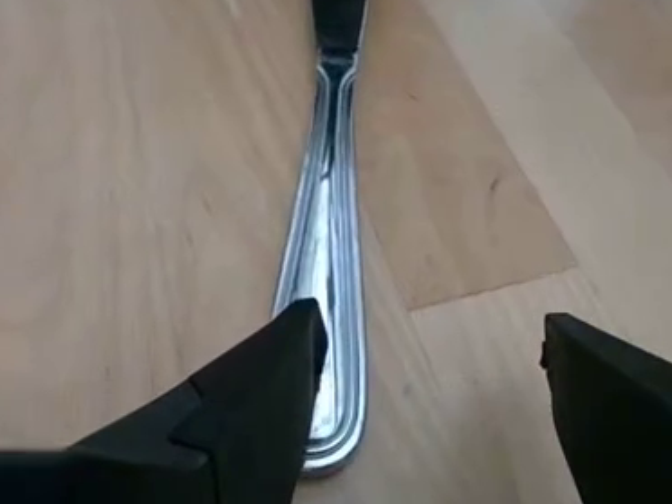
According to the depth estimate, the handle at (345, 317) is 0.13m from the camera.
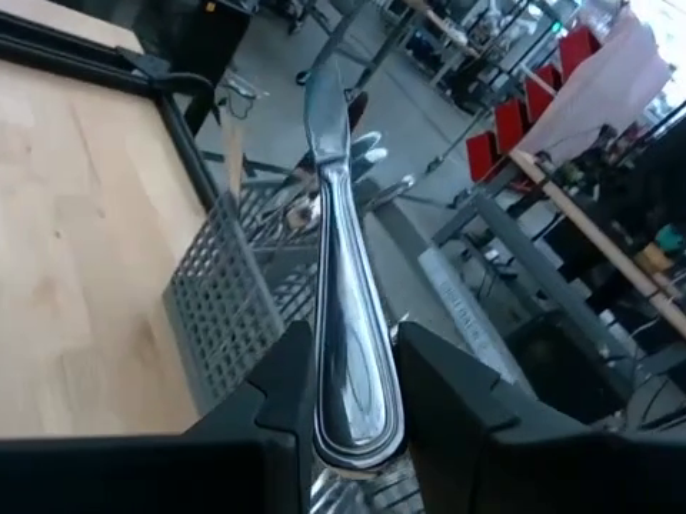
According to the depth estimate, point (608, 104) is 3.20m from the camera.
